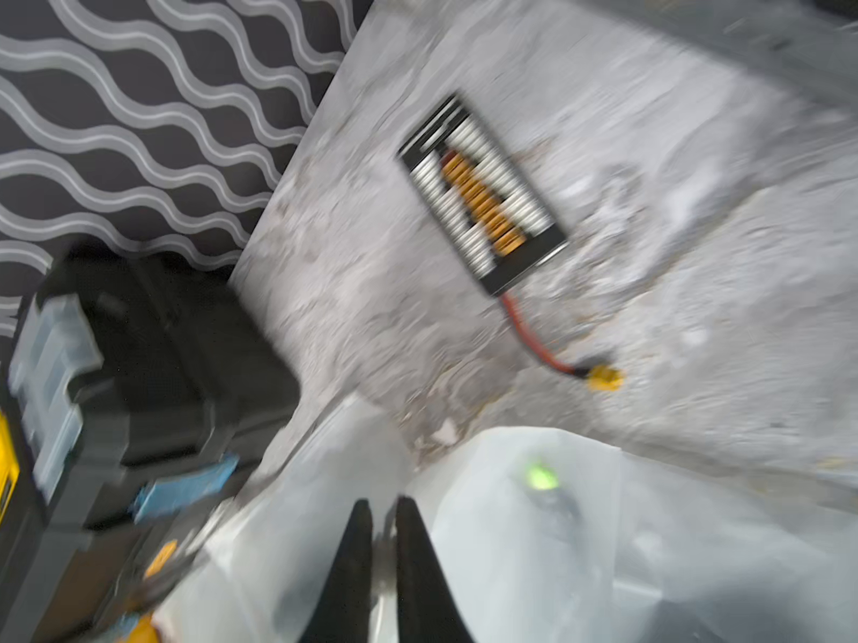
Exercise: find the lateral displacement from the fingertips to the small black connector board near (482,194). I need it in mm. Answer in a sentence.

To line the gripper up with the small black connector board near (482,194), it needs to move 69mm to the right.

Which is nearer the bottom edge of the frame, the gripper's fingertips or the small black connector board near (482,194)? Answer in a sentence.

The gripper's fingertips are nearer the bottom of the frame than the small black connector board near (482,194).

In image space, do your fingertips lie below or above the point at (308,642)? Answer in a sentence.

In the photo, the fingertips are above the point at (308,642).

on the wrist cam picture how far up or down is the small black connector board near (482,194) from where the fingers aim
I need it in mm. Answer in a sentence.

Relative to where the jaws point in the wrist view, the small black connector board near (482,194) is 42mm up.

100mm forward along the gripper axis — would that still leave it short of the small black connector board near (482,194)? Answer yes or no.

Yes.

